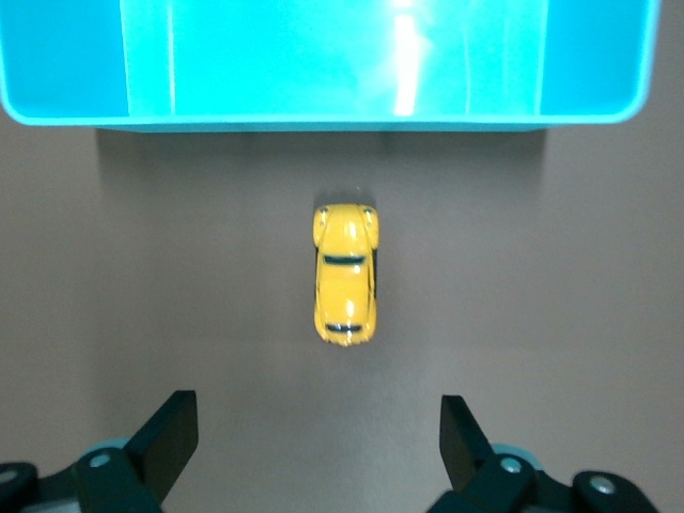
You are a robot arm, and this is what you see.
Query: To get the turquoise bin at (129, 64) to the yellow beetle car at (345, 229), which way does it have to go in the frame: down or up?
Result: down
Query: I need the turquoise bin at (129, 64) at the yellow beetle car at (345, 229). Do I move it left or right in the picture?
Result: right
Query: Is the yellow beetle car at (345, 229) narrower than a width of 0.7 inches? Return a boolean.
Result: False
